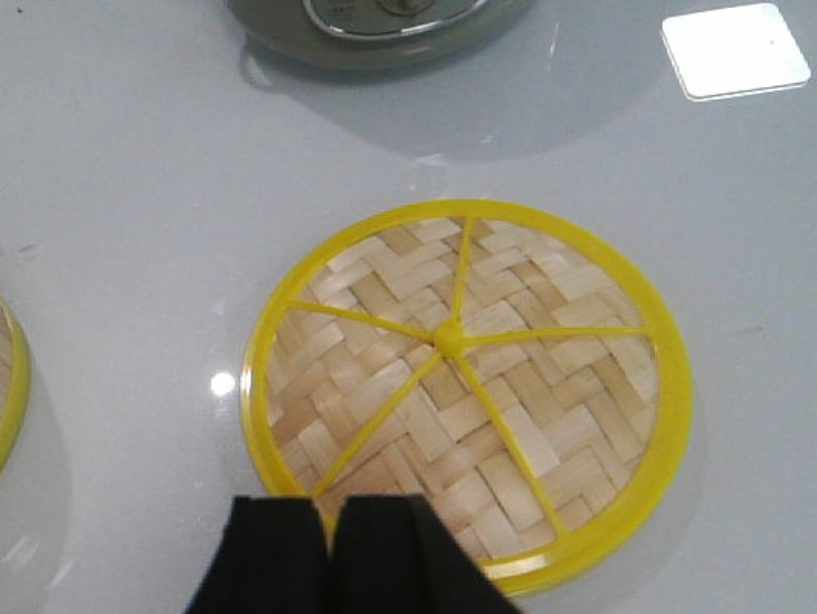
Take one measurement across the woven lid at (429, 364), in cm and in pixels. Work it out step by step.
Real size: about 21.9 cm
Opposite edges: (269, 301), (678, 462)
Size in the image = sqrt((678 - 269)^2 + (462 - 301)^2) = 440 px
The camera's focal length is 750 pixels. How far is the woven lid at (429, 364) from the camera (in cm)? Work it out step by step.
Depth = focal length * real size / size in the image = 750 * 21.9 / 440 = 37.3 cm
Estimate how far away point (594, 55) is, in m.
0.505
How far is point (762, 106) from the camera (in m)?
0.460
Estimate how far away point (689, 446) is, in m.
0.362
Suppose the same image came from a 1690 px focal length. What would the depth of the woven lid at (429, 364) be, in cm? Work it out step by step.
Depth = focal length * real size / size in the image = 1690 * 21.9 / 440 = 84.1 cm
